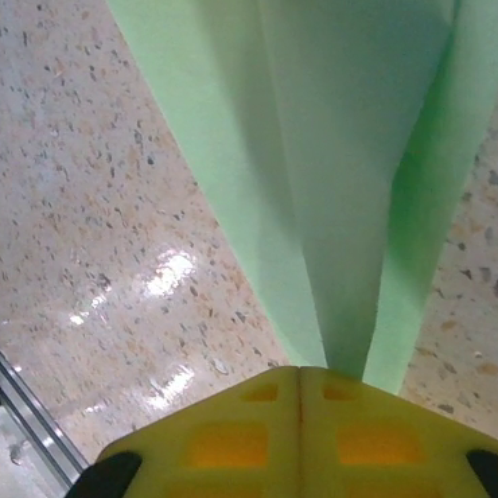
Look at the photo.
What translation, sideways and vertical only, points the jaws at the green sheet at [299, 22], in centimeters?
0.1 cm to the left, 6.2 cm up.
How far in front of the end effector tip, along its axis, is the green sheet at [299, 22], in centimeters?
0.8 cm.
